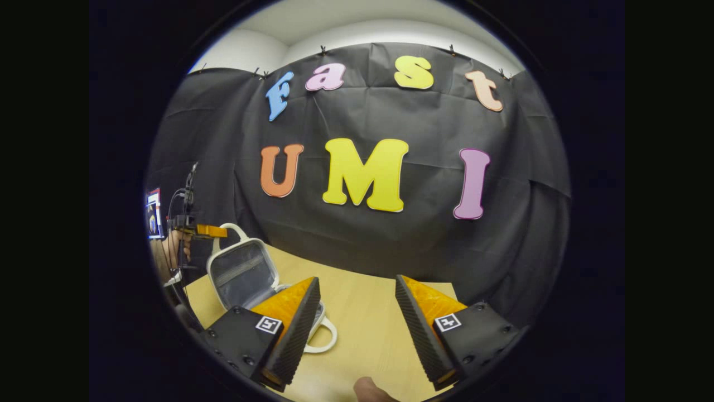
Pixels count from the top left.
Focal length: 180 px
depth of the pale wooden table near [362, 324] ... 0.531 m
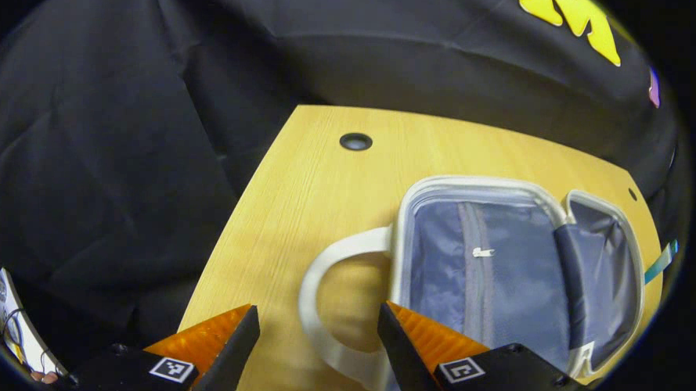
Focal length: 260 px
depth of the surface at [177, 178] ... 0.409 m
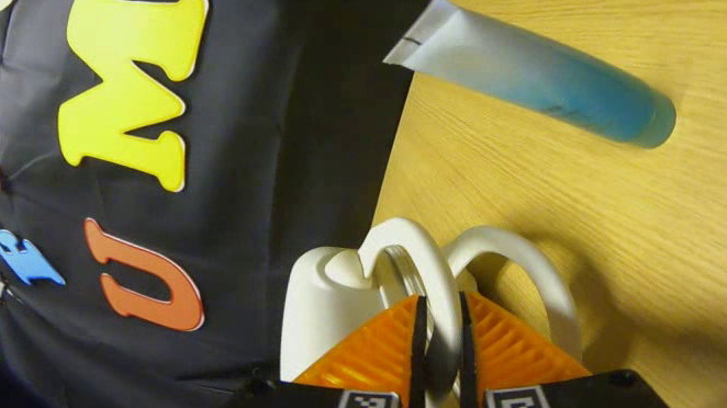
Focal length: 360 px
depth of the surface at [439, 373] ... 0.101 m
